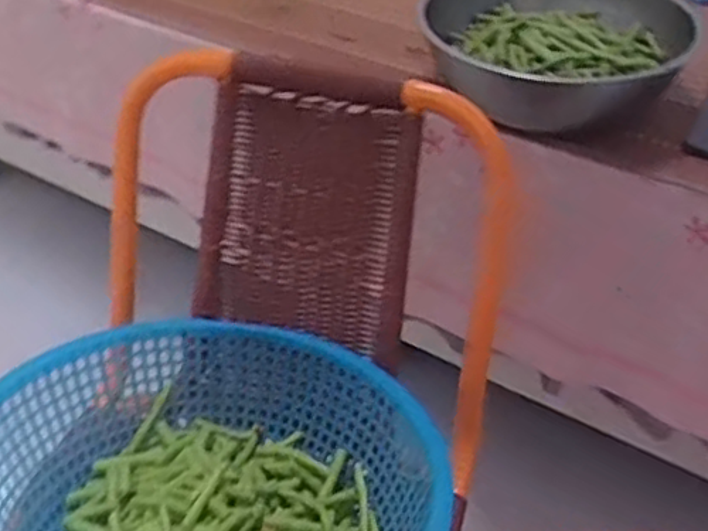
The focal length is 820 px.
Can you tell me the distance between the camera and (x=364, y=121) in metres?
0.64

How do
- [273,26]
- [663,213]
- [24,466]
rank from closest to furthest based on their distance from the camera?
[24,466], [663,213], [273,26]

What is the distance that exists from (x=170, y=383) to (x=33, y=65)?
627 millimetres

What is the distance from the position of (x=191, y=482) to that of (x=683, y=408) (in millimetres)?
499

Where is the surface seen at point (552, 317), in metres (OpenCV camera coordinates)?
(0.209, 0.055, 0.854)

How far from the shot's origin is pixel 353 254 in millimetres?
687

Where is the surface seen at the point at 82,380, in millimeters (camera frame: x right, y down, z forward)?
(-216, 91, 657)

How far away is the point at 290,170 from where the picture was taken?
0.68m

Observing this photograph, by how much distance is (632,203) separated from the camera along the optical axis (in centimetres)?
75.5

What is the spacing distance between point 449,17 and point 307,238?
14.72 inches

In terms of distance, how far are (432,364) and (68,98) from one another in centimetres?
60.5

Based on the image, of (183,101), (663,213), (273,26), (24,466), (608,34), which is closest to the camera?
(24,466)

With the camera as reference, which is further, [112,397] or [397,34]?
[397,34]

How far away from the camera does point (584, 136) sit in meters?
0.75

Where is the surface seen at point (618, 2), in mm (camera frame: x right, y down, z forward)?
(288, -288, 884)

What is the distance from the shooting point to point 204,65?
0.65 meters

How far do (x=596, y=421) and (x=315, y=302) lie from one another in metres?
0.44

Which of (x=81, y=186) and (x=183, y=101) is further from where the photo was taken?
(x=81, y=186)

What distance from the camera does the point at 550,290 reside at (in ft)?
2.75

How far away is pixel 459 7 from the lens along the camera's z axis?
90.3 cm

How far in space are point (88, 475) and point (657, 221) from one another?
0.54 m

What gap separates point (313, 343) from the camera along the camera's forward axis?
2.229 ft

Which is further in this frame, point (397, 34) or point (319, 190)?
point (397, 34)
